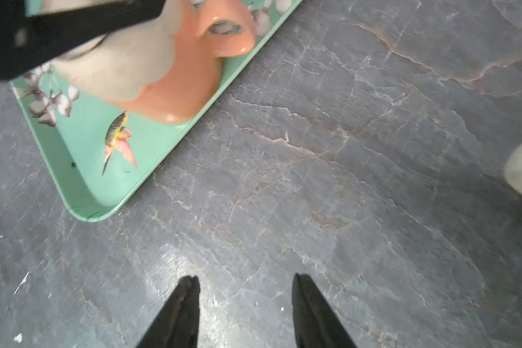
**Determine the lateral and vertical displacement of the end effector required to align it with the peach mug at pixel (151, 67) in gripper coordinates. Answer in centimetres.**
It's 5.3 centimetres to the left and 5.4 centimetres up.

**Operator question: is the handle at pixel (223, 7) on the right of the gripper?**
no

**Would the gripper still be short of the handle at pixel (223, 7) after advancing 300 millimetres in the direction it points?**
no

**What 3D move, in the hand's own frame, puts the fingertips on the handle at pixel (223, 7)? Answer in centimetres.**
The TCP reaches the handle at pixel (223, 7) after a tool-frame translation of 1.1 centimetres to the left, 8.3 centimetres up and 12.0 centimetres forward.

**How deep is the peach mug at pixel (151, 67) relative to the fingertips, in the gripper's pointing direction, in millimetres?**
That'd be 93 millimetres.

